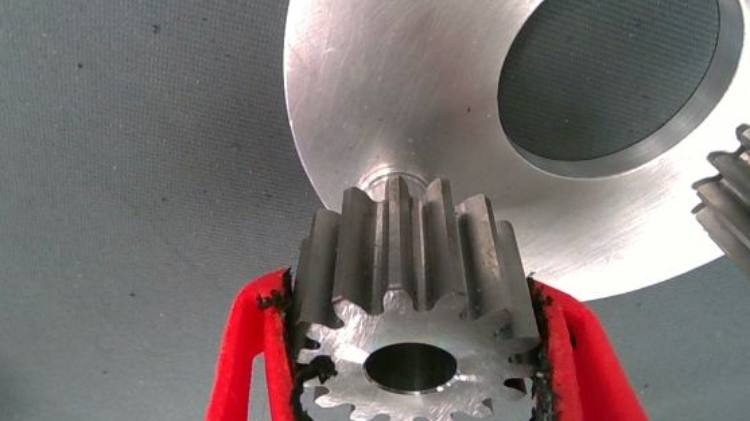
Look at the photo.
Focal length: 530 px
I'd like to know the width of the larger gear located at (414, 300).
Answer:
approx. 3.7 cm
